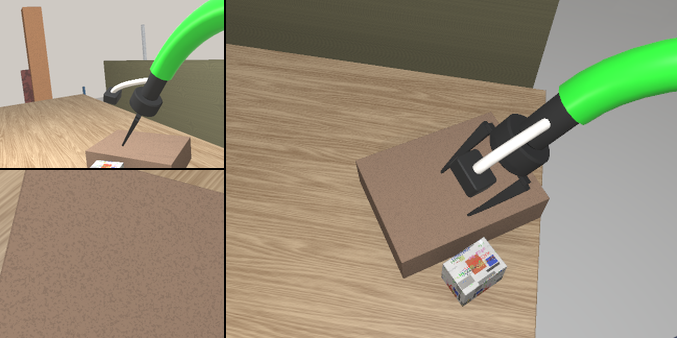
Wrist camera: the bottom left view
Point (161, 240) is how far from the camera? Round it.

17cm

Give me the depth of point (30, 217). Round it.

16cm

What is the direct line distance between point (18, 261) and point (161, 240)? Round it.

7cm

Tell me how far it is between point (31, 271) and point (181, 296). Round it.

7cm

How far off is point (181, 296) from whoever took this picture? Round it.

16cm

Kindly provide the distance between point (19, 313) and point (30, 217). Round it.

4cm

